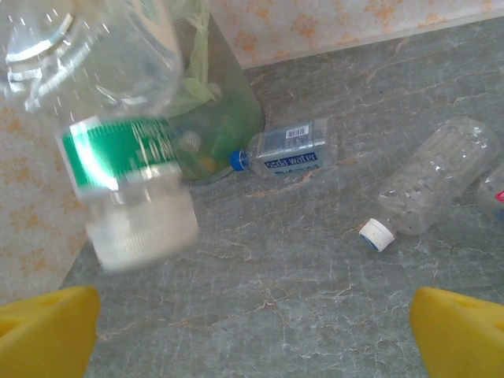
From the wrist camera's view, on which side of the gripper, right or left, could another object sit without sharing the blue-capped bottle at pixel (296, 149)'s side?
left
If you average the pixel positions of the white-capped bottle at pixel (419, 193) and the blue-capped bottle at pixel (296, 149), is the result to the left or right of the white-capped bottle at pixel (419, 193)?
left
